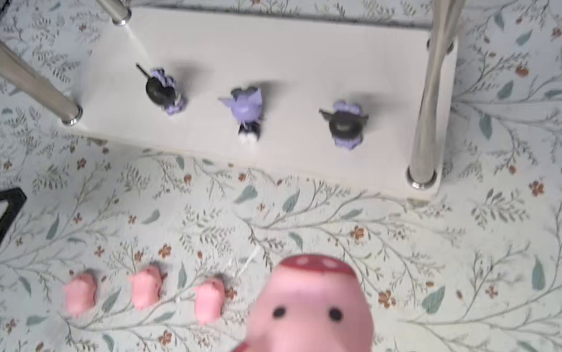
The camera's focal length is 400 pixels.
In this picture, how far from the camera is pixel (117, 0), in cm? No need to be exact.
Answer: Approx. 58 cm.
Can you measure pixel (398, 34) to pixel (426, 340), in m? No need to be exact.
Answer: Approx. 0.33 m.
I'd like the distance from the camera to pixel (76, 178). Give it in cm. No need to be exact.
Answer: Approx. 61 cm.
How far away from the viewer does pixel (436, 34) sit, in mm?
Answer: Approx. 216 mm.
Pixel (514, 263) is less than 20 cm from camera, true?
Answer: No.
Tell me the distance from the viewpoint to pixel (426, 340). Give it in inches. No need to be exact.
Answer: Approx. 17 in.
